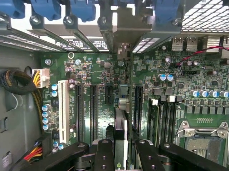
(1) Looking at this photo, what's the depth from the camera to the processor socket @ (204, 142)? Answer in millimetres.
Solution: 199
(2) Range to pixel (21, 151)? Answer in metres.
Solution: 0.169
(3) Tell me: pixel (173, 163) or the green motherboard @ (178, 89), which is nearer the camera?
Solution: pixel (173, 163)
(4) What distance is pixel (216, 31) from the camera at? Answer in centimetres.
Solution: 14.5
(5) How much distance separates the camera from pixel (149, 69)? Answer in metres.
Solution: 0.191
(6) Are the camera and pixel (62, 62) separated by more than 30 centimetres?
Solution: no
